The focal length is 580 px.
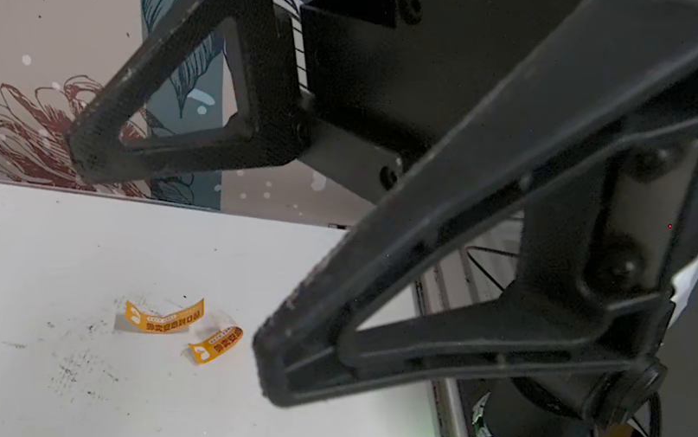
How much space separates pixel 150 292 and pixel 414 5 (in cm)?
42.0

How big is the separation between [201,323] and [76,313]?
110 mm

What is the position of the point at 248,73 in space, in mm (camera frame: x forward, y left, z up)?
(181, 32, 41)

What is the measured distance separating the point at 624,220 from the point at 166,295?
1.472 feet

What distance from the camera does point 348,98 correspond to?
0.607 ft

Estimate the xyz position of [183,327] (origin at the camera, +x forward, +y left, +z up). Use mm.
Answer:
(477, 142, -87)

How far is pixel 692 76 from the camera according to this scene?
100 millimetres

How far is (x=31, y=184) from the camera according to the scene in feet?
2.213

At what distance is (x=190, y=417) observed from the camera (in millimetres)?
408

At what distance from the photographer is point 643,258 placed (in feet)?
0.383

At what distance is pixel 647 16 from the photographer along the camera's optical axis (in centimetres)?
10.1

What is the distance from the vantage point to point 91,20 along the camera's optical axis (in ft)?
1.858

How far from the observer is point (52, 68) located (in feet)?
1.946

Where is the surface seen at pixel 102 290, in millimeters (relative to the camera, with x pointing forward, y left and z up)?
(494, 224, -60)

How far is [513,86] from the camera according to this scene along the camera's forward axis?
100 millimetres
